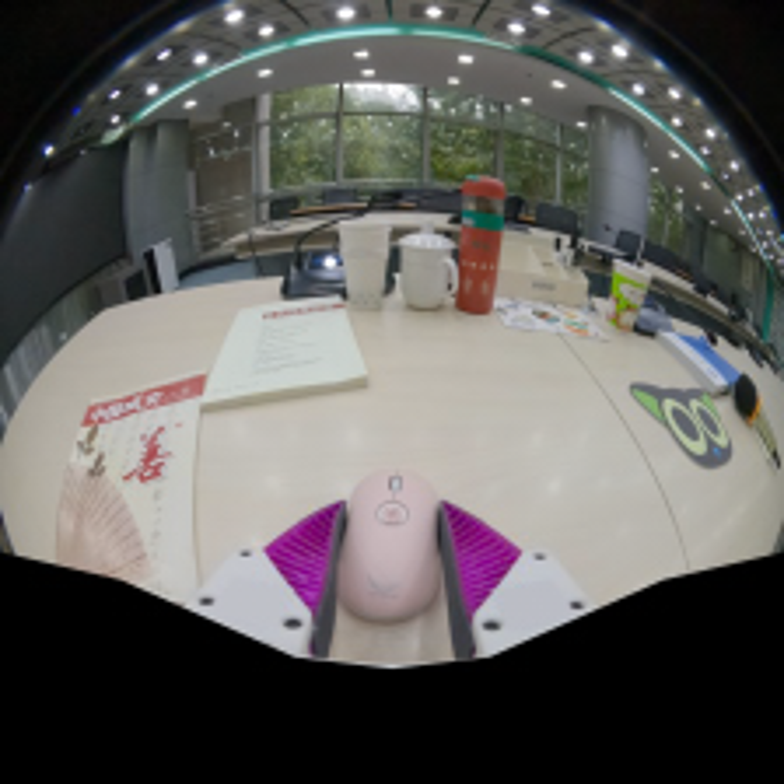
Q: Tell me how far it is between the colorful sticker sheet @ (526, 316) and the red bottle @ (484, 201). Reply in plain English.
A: The direct distance between the colorful sticker sheet @ (526, 316) and the red bottle @ (484, 201) works out to 20.7 cm.
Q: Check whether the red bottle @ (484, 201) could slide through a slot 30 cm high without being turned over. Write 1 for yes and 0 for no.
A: 1
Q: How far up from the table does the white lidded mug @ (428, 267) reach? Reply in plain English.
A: The white lidded mug @ (428, 267) stands 10.8 cm high.
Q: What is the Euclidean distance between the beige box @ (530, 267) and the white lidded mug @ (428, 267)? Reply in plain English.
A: The beige box @ (530, 267) and the white lidded mug @ (428, 267) are 27.3 cm apart.
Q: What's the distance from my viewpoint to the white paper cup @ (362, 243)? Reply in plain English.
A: The camera sees the white paper cup @ (362, 243) at a depth of 39.9 cm.
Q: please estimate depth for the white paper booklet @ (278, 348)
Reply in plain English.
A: From where the picture was taken, the white paper booklet @ (278, 348) is about 35.7 cm away.
